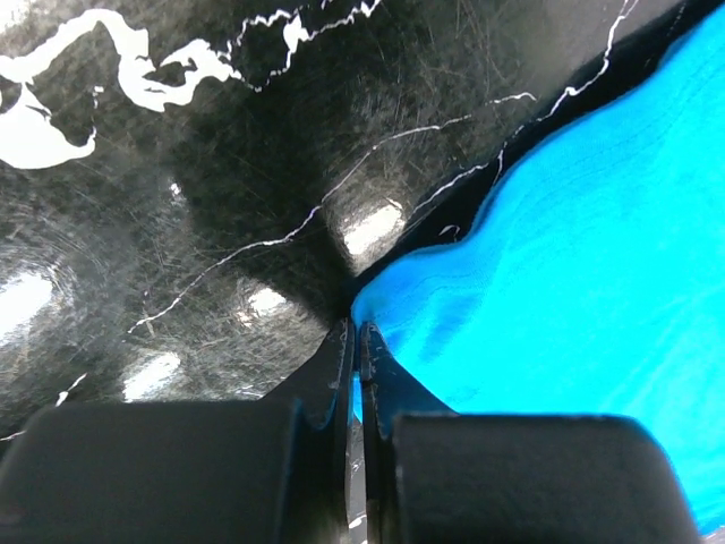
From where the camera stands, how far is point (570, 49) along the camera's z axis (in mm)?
111

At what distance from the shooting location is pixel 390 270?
0.456 ft

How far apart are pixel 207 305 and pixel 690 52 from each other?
14.9cm

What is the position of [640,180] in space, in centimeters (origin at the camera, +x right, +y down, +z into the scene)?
(9.0, -3.1, 14.2)

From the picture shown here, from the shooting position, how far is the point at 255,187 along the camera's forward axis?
112mm

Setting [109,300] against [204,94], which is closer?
[204,94]

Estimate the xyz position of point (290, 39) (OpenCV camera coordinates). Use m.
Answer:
(-0.016, -0.050, 0.093)

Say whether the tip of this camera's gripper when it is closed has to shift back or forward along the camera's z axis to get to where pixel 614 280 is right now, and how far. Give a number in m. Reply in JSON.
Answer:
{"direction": "forward", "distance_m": 0.024}

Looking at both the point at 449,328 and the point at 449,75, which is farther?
the point at 449,328

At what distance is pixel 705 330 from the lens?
219 mm

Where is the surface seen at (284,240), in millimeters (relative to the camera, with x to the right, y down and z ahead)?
(-22, -10, 124)

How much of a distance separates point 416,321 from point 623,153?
0.08m

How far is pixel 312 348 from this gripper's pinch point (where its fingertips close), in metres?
0.02

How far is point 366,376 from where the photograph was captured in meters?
0.10

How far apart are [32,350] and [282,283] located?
0.241 feet

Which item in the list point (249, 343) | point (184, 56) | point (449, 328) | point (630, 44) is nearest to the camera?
point (184, 56)

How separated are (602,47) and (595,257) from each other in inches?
2.97

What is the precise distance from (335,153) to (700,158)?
0.401 ft

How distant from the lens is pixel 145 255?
11.6cm

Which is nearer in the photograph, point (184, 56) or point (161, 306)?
point (184, 56)

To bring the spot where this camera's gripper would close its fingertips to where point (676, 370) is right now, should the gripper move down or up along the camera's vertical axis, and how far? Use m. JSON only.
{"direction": "down", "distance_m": 0.032}

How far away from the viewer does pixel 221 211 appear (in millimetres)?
113

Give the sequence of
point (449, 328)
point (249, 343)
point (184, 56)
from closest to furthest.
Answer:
point (184, 56) < point (249, 343) < point (449, 328)

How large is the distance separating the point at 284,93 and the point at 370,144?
0.03m

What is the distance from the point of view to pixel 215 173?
0.351 feet

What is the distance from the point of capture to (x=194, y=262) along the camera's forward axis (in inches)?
4.76

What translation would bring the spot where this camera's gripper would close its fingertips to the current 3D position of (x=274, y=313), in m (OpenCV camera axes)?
(-0.026, -0.008, -0.010)
